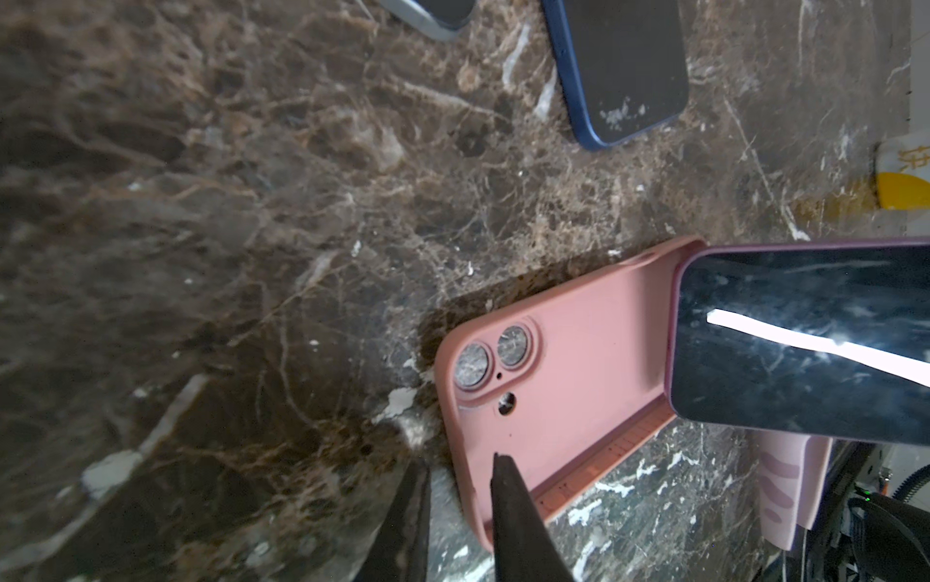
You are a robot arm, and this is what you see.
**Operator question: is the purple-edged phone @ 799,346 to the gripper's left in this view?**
Nope.

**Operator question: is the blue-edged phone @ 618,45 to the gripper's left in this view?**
Nope.

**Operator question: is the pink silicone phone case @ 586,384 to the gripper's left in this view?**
Nope.

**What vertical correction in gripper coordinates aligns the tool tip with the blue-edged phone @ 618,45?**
11.0 cm up.

